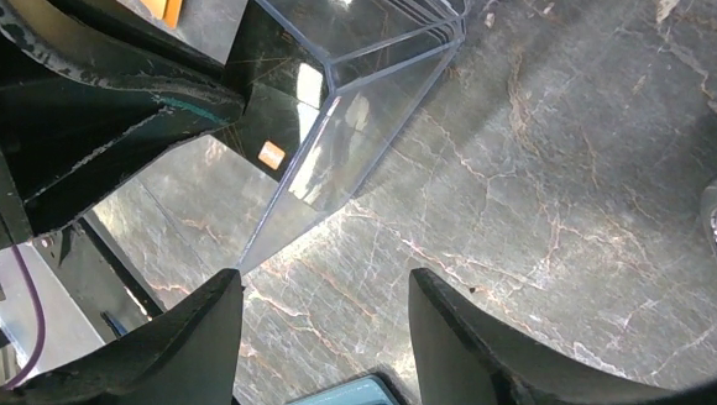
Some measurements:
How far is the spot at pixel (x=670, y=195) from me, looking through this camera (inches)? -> 5.5
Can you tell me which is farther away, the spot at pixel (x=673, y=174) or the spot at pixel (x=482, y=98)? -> spot at pixel (x=482, y=98)
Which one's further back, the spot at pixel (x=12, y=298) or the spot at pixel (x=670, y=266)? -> spot at pixel (x=12, y=298)
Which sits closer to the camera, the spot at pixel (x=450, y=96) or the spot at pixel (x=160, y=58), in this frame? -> spot at pixel (x=160, y=58)
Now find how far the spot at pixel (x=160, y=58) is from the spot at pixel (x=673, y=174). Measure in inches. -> 5.4
